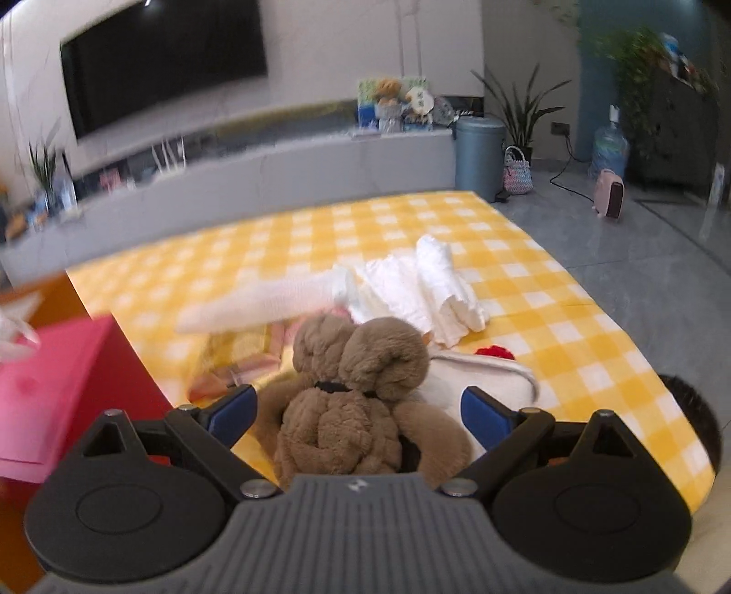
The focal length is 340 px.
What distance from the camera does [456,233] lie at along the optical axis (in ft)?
1.387

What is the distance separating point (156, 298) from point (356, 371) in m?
0.326

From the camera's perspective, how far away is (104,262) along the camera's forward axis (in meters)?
0.489

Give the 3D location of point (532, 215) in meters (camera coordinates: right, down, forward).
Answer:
(0.779, -0.411, 1.373)

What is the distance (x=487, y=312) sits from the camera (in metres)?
0.297

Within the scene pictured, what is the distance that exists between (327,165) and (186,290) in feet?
4.279

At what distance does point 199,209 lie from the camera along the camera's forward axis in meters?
1.533

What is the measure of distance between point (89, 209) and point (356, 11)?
1.734 m

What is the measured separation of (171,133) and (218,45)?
0.551 meters

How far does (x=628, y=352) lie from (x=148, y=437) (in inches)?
13.62

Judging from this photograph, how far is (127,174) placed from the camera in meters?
1.536

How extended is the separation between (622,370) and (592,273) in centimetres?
98.9

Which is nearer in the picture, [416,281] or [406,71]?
[416,281]

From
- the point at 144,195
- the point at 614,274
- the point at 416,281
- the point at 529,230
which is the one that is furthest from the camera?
the point at 144,195

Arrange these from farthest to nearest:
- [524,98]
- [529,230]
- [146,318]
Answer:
[524,98]
[529,230]
[146,318]

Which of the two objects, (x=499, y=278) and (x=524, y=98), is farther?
(x=524, y=98)

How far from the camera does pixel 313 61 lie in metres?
1.379

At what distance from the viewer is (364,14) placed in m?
1.245

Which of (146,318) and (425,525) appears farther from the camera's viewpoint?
(146,318)

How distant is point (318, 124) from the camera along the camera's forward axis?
5.248 ft

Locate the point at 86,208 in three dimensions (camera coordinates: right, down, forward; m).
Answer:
(-1.496, -0.536, 1.377)

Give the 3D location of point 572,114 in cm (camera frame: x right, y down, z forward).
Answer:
(138.6, -124.7, 165.4)

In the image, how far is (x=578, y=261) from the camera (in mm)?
1063
